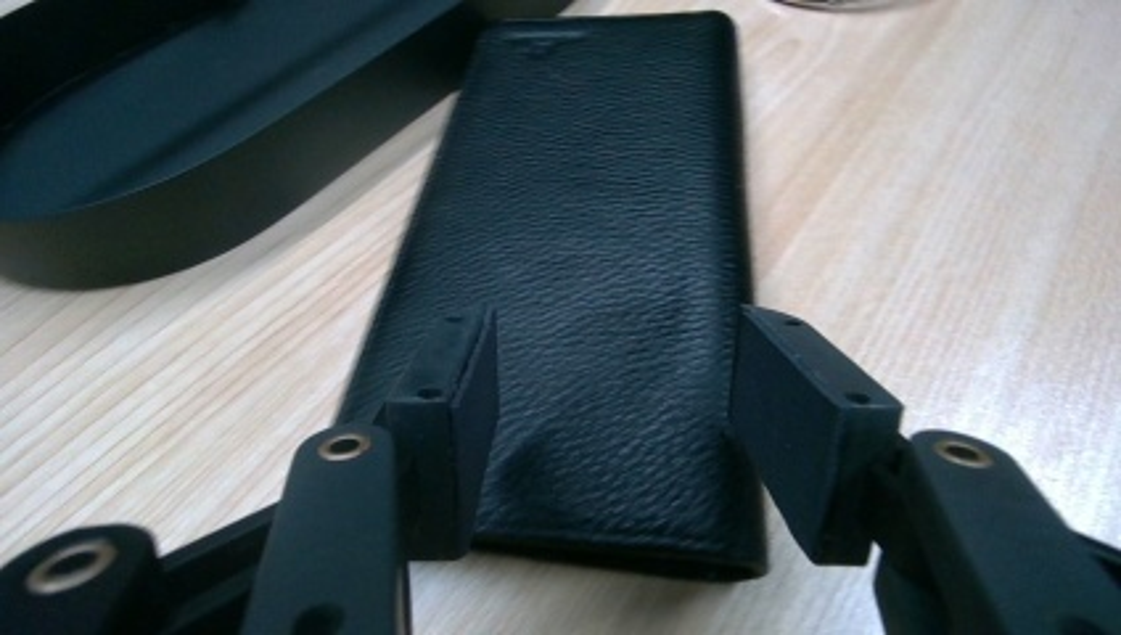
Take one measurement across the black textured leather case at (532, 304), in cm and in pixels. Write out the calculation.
True size ≈ 9.2 cm
Edge pixels: (376, 312), (746, 294)
Apparent size = √((746 - 376)² + (312 - 294)²) = 370 px
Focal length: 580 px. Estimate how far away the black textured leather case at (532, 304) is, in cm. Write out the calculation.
Distance = focal length × true size / apparent size = 580 × 9.2 / 370 = 14.4 cm
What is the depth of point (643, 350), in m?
0.131
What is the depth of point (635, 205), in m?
0.156
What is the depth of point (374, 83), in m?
0.191
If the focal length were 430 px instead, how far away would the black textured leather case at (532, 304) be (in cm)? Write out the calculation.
Distance = focal length × true size / apparent size = 430 × 9.2 / 370 = 10.7 cm
